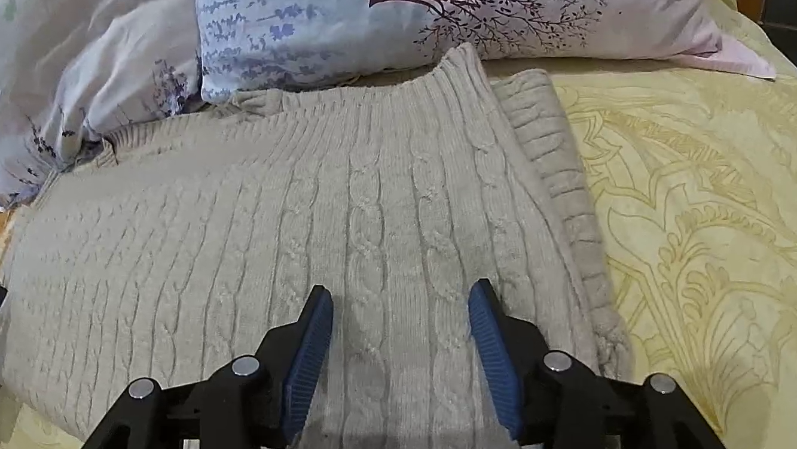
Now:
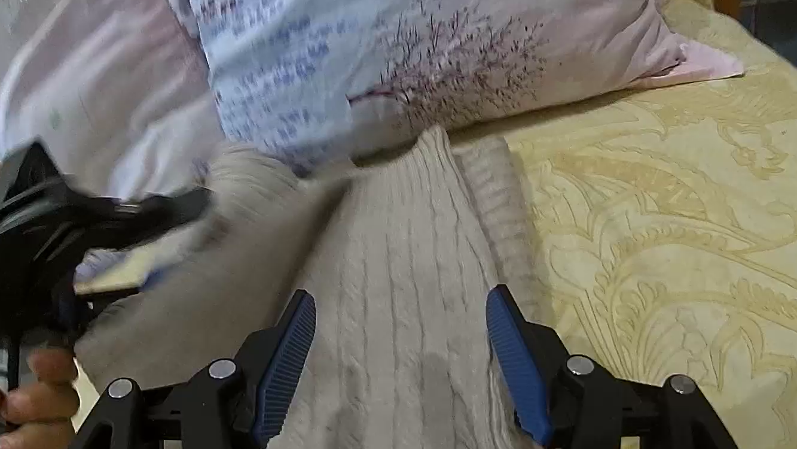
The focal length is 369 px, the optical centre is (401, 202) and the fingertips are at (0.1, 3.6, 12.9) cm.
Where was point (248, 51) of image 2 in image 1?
out of view
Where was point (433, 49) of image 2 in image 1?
out of view
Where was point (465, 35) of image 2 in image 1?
out of view
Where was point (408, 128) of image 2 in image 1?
[432, 46]
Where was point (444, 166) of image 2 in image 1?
[480, 93]
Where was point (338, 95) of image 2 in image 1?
out of view
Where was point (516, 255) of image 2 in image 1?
[581, 213]
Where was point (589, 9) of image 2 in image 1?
out of view
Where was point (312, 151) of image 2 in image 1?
[308, 58]
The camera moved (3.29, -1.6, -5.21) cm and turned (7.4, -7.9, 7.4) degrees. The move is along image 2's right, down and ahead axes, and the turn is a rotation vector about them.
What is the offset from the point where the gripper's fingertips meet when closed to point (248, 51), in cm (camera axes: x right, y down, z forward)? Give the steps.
In image 1: out of view, so can't triangulate
Depth ≈ 25.4 cm
Right of the camera ≈ -12.0 cm
Down from the camera ≈ -11.8 cm
From the fingertips = (right, down, depth) - fingertips = (-12.0, -11.8, 25.4) - (0.1, 3.6, 12.9) = (-12.1, -15.4, 12.5) cm
Would closing now pinch that exact spot? no
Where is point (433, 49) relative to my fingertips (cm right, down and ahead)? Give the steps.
In image 1: out of view, so can't triangulate
Depth ≈ 22.7 cm
Right of the camera ≈ 2.1 cm
Down from the camera ≈ -10.0 cm
From the fingertips = (right, down, depth) - fingertips = (2.1, -10.0, 22.7) - (0.1, 3.6, 12.9) = (2.0, -13.6, 9.8) cm
Would closing now pinch that exact spot? no
